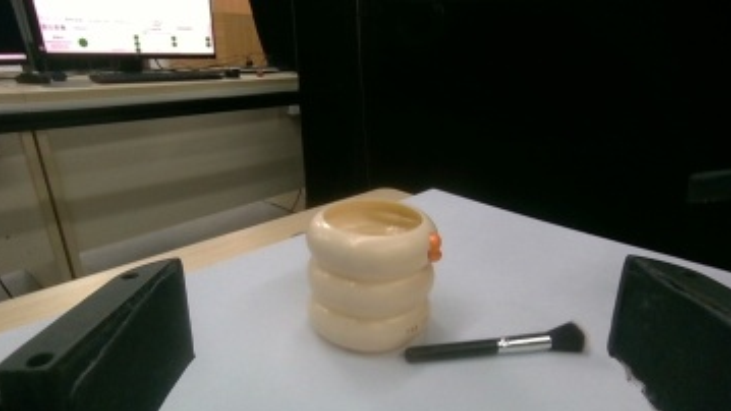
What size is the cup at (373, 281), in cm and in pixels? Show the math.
Actual span ≈ 13.1 cm
Opposite edges: (373, 198), (373, 353)
Span in the image = 353 - 198 = 155 px
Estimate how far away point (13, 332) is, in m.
0.35
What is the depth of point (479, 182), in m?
1.17
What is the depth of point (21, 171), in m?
1.23
